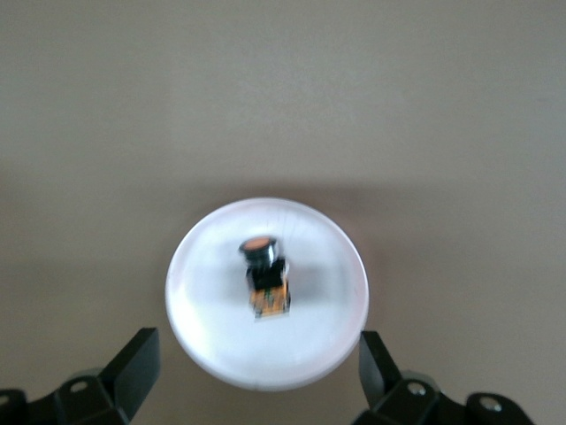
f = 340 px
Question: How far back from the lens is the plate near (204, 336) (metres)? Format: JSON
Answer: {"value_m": 0.336}

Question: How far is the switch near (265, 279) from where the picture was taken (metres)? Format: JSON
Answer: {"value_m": 0.298}

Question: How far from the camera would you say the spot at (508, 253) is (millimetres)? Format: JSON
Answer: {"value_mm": 320}

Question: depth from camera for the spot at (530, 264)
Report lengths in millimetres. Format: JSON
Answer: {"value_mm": 322}

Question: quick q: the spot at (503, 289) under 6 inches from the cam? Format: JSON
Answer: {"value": false}

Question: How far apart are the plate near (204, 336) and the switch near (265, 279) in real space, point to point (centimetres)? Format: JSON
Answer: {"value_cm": 9.7}

